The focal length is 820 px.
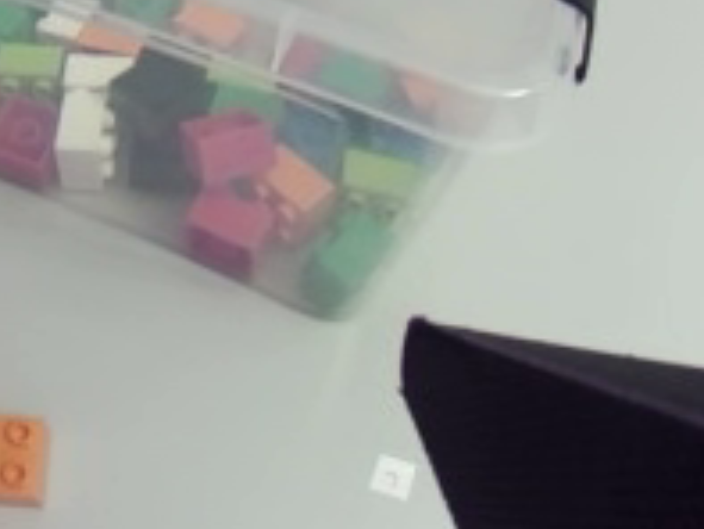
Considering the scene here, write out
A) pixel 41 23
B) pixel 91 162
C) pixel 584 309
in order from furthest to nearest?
pixel 584 309 > pixel 91 162 > pixel 41 23

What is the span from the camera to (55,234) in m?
0.342

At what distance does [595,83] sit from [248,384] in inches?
10.47

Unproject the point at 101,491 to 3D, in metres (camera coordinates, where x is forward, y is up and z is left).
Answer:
(0.293, -0.089, 0.091)

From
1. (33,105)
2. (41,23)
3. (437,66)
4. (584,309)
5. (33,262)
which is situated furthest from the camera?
(584,309)

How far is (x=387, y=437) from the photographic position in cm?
32.7

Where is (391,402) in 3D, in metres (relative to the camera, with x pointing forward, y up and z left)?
(0.335, -0.057, -0.017)

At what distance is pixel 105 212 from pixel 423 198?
0.514ft

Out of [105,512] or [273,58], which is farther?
[105,512]

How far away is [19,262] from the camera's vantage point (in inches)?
13.11

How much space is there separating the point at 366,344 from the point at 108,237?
12.2cm

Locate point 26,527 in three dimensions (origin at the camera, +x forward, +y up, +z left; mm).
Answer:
(280, -103, 117)

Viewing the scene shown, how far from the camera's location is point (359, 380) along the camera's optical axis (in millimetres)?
336

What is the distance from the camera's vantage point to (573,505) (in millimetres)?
75

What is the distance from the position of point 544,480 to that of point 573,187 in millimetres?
347

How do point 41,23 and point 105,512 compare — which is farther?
point 105,512

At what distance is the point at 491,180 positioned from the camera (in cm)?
40.1

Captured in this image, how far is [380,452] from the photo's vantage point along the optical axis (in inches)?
12.72

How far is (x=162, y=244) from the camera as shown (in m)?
0.345

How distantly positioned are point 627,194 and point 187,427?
0.251 meters

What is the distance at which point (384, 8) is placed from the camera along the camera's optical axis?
1.228 ft

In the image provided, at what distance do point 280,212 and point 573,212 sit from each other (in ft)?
0.599

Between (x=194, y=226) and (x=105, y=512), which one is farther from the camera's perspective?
(x=194, y=226)
